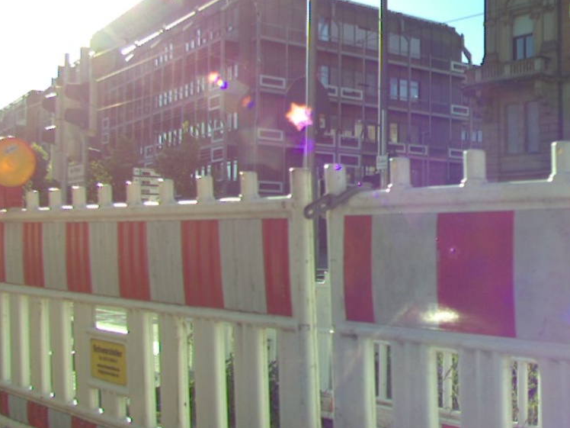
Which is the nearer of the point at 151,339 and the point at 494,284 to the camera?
the point at 151,339

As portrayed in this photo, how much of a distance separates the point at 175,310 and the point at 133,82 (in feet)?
215

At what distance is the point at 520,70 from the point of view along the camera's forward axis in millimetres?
32555

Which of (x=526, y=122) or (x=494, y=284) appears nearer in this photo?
(x=494, y=284)

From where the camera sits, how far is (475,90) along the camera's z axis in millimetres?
34204

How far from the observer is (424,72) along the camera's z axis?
6848cm

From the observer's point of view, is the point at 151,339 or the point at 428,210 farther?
the point at 151,339

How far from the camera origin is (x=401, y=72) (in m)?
68.4

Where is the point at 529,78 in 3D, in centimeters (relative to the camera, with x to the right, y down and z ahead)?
(1062, -570, 3183)

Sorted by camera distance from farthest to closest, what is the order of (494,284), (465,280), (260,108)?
(260,108), (494,284), (465,280)

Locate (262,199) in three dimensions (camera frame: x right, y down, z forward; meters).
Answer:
(-0.05, -0.04, 2.13)

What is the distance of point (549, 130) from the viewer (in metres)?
32.1

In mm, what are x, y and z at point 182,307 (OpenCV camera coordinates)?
(-2007, 1848, 16040)

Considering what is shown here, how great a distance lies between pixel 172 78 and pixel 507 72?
41700 mm

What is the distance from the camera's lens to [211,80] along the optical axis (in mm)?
62139

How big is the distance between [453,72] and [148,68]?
99.0 ft

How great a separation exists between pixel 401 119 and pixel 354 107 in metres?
6.17

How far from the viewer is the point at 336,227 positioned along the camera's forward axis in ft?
213

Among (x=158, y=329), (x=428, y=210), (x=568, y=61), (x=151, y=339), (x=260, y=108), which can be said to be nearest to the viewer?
(x=428, y=210)

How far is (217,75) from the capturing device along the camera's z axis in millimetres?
64742

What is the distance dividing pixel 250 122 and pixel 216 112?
2700 millimetres

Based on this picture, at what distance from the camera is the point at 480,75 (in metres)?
34.2

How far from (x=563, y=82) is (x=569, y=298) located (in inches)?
780
